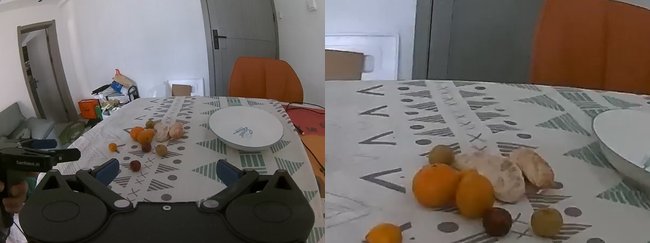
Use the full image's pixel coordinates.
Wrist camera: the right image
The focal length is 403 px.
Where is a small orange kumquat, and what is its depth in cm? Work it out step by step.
Position in the image: (385, 238)
Edges: (365, 238), (402, 238)
Apparent size = 402 - 365 = 37 px
Physical size ≈ 2.9 cm
Distance from the camera = focal length · physical size / apparent size = 403 · 2.9 / 37 = 31.6 cm
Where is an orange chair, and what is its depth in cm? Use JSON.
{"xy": [607, 43], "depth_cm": 95.1}
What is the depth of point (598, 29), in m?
0.936
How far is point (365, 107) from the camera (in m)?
0.549
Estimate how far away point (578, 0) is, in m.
0.912
